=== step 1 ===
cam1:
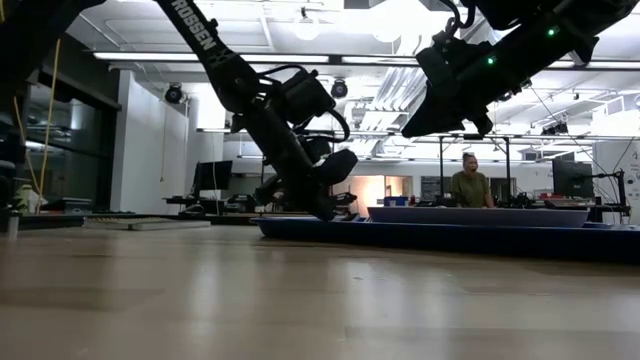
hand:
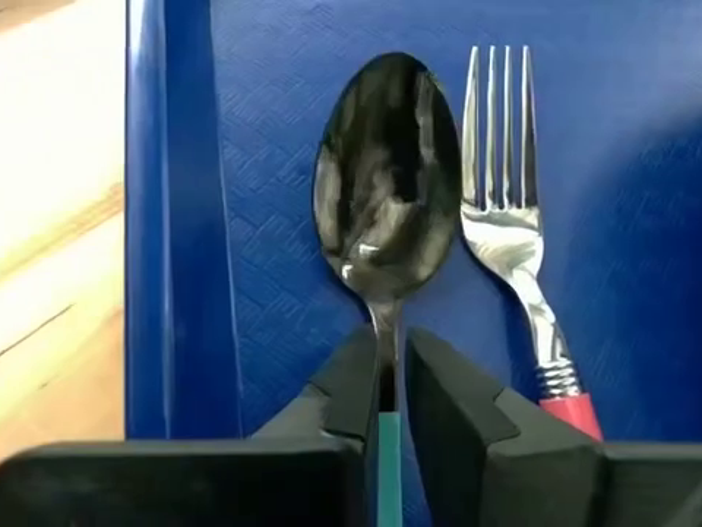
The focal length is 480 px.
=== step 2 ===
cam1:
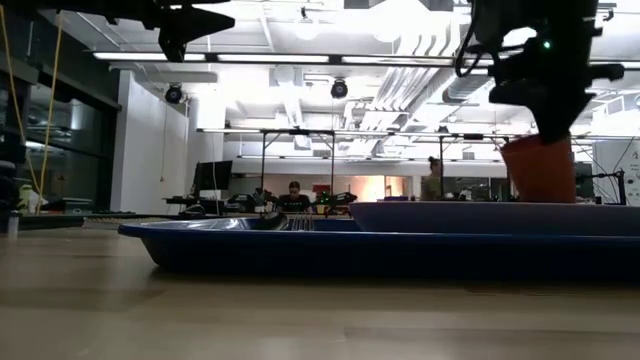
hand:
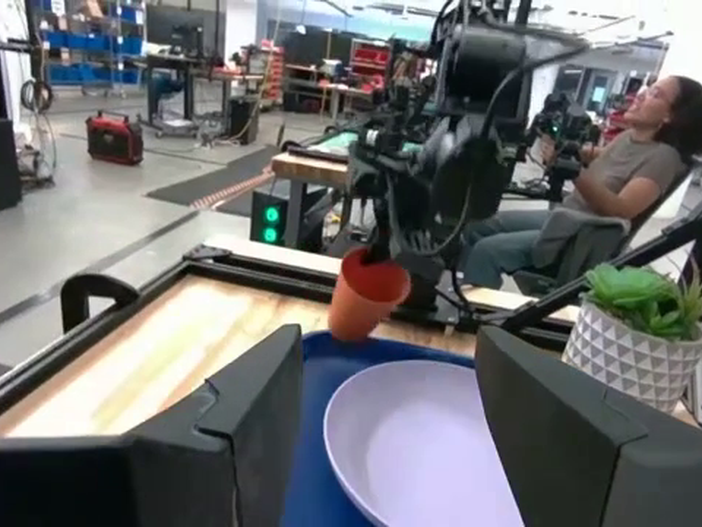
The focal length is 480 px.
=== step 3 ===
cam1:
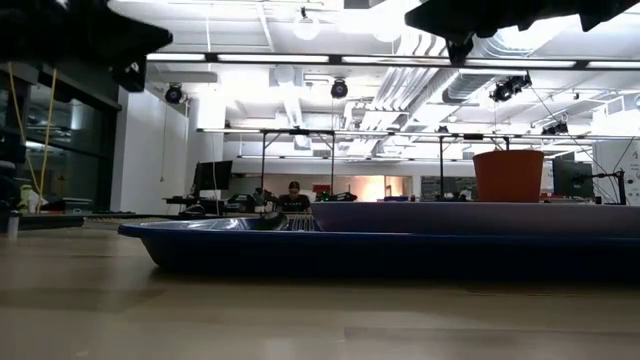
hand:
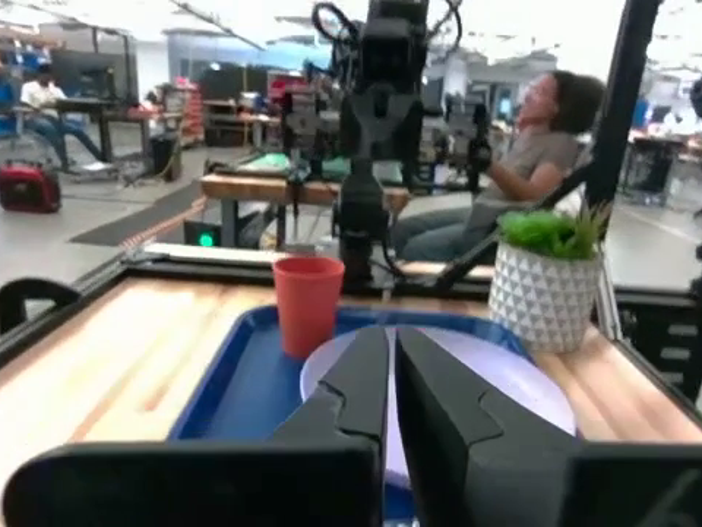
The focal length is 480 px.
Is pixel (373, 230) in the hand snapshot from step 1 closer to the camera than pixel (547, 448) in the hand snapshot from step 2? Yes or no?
No.
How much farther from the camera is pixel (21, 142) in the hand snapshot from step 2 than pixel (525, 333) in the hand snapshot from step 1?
360.9 centimetres.
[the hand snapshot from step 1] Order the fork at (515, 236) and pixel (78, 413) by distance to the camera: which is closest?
Pixel (78, 413).
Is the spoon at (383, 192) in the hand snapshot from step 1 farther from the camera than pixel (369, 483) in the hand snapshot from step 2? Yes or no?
No.
